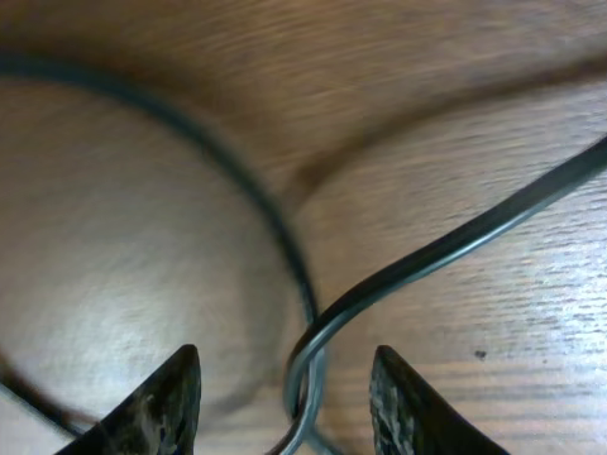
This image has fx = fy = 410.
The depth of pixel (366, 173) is 10.7 centimetres.
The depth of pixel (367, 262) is 11.9 centimetres.
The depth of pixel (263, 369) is 14.1 centimetres.
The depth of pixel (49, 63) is 10.2 centimetres.
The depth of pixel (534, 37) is 9.1 centimetres.
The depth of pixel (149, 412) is 6.8 centimetres.
